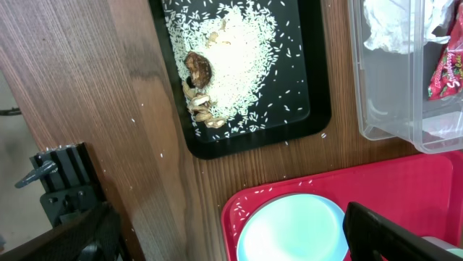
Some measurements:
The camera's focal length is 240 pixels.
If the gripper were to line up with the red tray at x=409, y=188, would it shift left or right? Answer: Right.
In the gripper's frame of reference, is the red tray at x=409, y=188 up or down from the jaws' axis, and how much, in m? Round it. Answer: Down by 0.19 m.
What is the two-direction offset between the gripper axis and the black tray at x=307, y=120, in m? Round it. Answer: Right by 0.11 m, down by 0.06 m.
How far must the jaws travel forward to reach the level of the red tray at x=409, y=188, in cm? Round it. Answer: 25 cm.
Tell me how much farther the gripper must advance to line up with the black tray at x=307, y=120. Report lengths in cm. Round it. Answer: 24 cm.
